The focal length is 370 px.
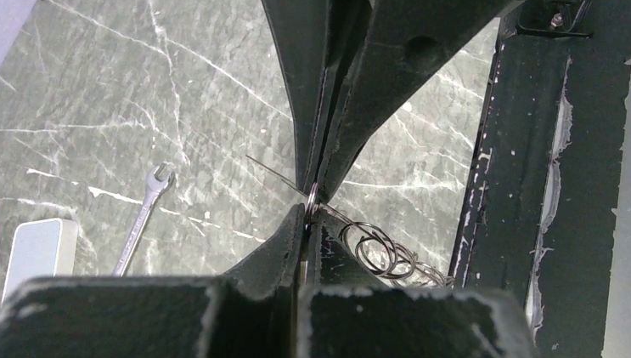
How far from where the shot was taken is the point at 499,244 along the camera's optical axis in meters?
0.317

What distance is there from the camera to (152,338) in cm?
3.2

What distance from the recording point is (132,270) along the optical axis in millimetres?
413

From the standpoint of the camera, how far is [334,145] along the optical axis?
10.3 centimetres

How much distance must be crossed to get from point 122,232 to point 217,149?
0.480 ft

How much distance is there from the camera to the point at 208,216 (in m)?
0.405

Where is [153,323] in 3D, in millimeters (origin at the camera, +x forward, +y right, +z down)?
(32, -14, 13)

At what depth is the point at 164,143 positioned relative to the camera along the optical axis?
1.475 feet

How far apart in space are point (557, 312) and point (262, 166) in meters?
0.304

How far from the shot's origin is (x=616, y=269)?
287 millimetres

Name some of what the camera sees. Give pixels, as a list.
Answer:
- keyring [312,196]

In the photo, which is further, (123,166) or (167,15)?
(167,15)

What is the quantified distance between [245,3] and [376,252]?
0.360m

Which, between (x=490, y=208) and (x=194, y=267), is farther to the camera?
(x=194, y=267)

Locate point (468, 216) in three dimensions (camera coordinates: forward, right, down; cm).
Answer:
(33.2, 14.0, 3.4)

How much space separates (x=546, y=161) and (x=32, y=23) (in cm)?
74.8

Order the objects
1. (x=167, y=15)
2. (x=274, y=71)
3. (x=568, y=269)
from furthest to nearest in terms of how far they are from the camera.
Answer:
(x=167, y=15) → (x=274, y=71) → (x=568, y=269)

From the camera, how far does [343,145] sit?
0.102 m
